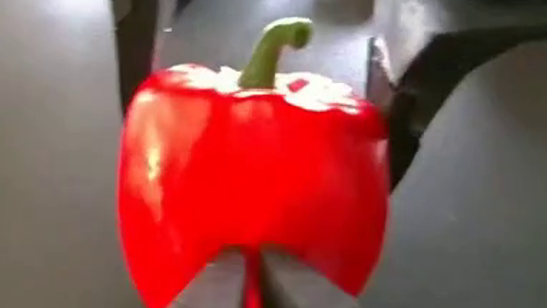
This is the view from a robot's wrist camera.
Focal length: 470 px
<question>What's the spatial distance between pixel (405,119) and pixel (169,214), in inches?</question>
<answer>A straight line from pixel (405,119) to pixel (169,214) would be 2.9 in long.</answer>
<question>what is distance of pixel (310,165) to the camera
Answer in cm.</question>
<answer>The depth of pixel (310,165) is 11.3 cm.</answer>
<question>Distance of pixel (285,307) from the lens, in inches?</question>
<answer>The distance from the camera to pixel (285,307) is 3.1 in.</answer>
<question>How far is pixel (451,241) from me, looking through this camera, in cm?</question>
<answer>Pixel (451,241) is at a depth of 19.9 cm.</answer>
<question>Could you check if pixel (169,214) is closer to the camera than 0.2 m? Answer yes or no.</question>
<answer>yes</answer>
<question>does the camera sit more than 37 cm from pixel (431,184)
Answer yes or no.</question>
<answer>no</answer>
